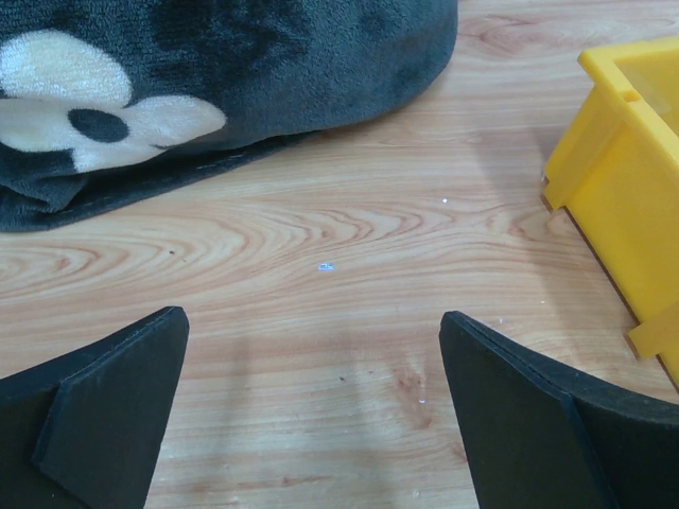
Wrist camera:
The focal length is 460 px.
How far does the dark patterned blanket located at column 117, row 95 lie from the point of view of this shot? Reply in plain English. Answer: In this image, the depth of the dark patterned blanket located at column 117, row 95 is roughly 7.5 in.
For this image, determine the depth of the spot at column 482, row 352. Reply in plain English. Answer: In this image, the depth of the spot at column 482, row 352 is roughly 4.5 in.
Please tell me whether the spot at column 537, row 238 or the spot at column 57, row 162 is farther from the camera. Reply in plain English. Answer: Depth comparison of the spot at column 537, row 238 and the spot at column 57, row 162: the farther is the spot at column 537, row 238.
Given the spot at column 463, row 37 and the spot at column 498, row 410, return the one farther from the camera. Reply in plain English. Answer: Measured from the camera, the farther of the spot at column 463, row 37 and the spot at column 498, row 410 is the spot at column 463, row 37.
